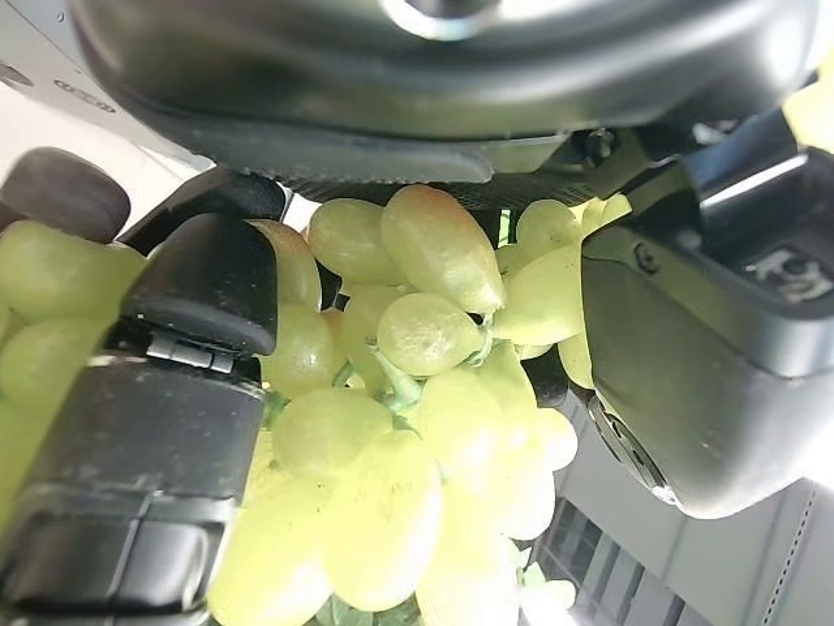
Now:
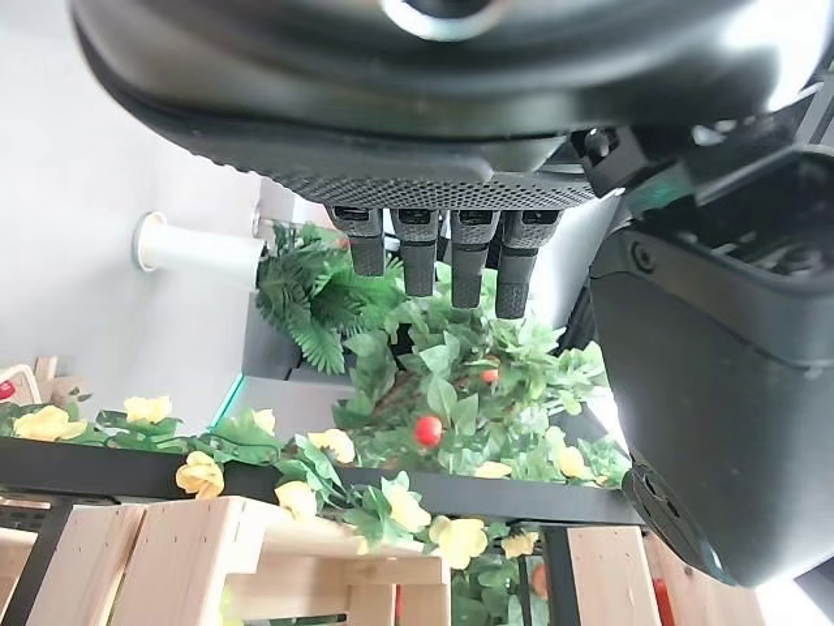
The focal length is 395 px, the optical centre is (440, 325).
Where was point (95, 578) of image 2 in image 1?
out of view
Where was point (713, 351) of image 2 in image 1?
on the gripper
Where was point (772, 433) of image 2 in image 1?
on the gripper
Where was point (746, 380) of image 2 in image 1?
on the gripper
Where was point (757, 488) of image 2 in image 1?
on the gripper
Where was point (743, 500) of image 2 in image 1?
on the gripper
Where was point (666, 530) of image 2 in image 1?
on the gripper
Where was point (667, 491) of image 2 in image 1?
on the gripper
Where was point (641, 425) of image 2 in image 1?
on the gripper
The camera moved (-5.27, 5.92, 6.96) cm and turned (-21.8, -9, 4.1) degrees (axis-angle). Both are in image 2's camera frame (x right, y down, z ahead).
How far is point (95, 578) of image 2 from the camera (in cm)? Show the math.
Match in image 1: out of view, so can't triangulate
Depth: about 20.6 cm
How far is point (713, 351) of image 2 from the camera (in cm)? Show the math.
Match in image 1: it moves with the camera, so can't triangulate
Depth: about 6.5 cm
